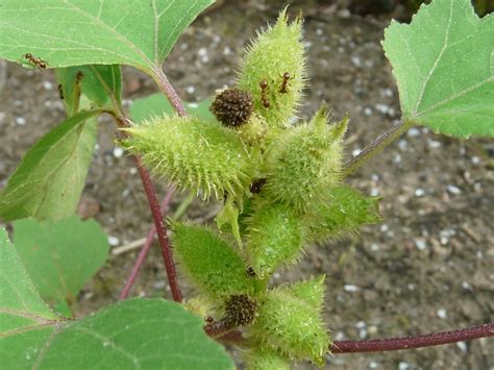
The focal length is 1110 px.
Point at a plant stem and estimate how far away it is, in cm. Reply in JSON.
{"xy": [154, 216], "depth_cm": 20.6}
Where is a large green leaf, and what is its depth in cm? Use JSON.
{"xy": [60, 254], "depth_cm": 27.8}
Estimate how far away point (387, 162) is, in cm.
34.3
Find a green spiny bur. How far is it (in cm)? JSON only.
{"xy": [194, 154], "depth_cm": 16.9}
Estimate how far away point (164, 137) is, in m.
0.17
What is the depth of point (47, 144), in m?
0.21
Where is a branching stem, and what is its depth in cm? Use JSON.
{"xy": [377, 146], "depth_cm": 17.8}
